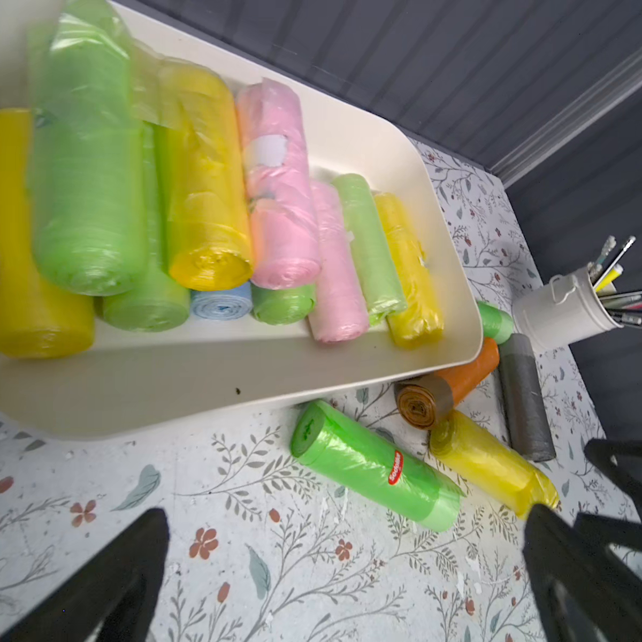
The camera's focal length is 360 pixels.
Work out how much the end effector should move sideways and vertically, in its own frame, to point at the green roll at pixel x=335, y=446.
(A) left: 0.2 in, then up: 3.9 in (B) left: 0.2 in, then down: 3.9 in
B
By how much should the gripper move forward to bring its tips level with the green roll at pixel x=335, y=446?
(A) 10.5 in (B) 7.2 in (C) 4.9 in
C
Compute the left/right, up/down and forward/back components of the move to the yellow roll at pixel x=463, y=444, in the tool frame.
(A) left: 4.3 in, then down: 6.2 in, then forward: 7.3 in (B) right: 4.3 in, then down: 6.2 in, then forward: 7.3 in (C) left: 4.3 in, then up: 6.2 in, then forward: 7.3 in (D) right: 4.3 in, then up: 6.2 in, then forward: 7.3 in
B
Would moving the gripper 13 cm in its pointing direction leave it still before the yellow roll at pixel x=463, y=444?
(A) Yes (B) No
A
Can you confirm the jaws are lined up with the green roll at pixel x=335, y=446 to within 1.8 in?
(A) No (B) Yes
A
